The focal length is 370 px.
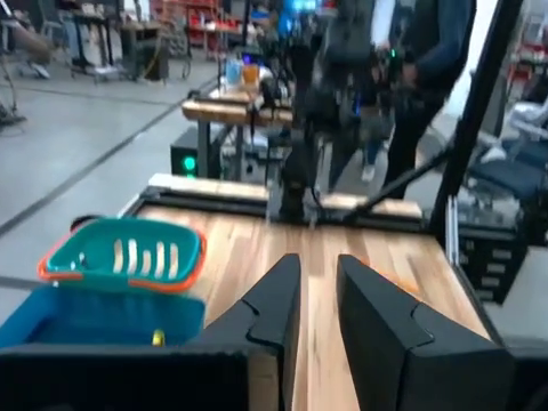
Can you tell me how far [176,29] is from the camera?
5566 mm

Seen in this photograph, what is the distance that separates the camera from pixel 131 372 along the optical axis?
3.6 centimetres

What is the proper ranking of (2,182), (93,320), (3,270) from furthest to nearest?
(2,182) → (3,270) → (93,320)

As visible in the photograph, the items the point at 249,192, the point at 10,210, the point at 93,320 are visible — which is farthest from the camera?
the point at 10,210

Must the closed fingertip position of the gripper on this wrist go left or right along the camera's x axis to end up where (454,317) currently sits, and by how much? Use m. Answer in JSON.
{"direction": "right", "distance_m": 0.319}

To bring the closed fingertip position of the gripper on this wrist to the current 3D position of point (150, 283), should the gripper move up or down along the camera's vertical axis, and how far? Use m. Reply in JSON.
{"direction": "down", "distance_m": 0.094}

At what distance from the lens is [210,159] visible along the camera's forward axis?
2.261m

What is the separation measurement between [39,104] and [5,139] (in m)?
1.266

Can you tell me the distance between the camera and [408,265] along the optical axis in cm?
79.8

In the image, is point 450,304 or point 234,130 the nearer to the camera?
point 450,304

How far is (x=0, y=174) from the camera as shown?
2.884 meters

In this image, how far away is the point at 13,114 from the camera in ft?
12.960

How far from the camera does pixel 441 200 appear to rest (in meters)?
0.862

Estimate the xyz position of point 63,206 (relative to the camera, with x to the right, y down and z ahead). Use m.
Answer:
(-1.424, 0.005, 2.555)

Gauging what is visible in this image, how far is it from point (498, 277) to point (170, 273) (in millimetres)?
816

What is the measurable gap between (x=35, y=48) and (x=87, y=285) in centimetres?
588.8

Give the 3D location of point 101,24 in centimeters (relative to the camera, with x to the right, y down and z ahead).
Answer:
(-251.5, -263.8, 548.5)

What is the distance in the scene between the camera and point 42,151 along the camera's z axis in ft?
10.929

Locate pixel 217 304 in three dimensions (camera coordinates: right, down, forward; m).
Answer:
(-0.099, 0.174, 0.654)

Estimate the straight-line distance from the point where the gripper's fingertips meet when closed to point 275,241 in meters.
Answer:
0.738

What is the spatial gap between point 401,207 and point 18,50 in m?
5.960

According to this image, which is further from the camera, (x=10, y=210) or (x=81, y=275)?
(x=10, y=210)

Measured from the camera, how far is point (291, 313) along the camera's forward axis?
0.250 ft

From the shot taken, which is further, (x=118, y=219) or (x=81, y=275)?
(x=118, y=219)

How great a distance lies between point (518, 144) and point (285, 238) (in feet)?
7.968

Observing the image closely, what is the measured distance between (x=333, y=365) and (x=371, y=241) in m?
0.382

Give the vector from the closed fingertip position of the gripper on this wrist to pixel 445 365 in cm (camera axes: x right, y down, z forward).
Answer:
(0.6, -0.1, -6.5)
